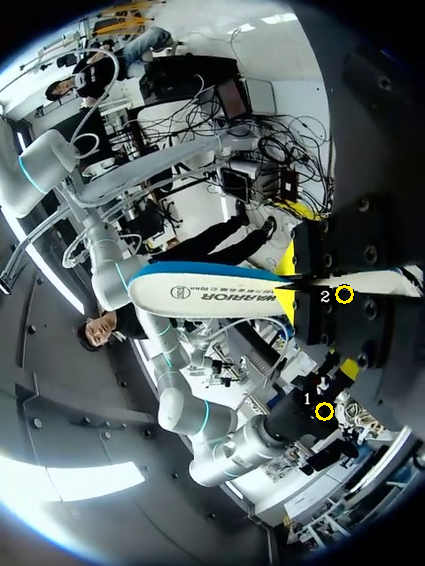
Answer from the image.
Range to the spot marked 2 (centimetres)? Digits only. 5.9
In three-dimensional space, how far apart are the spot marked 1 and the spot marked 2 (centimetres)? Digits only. 26.2
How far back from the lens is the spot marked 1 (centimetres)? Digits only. 18.9
